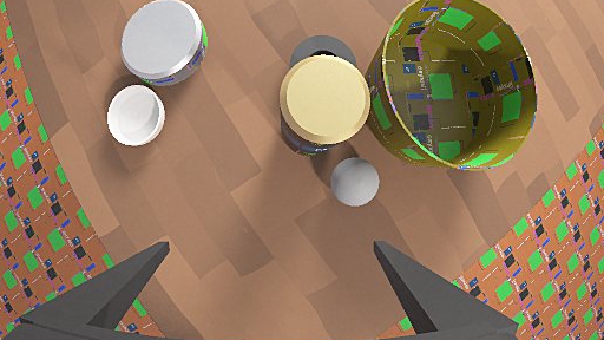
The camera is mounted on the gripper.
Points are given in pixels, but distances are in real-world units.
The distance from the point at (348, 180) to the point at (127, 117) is 22.4 centimeters.
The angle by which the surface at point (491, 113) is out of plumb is 4°.
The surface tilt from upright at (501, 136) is 4°.
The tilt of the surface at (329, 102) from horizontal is 0°.
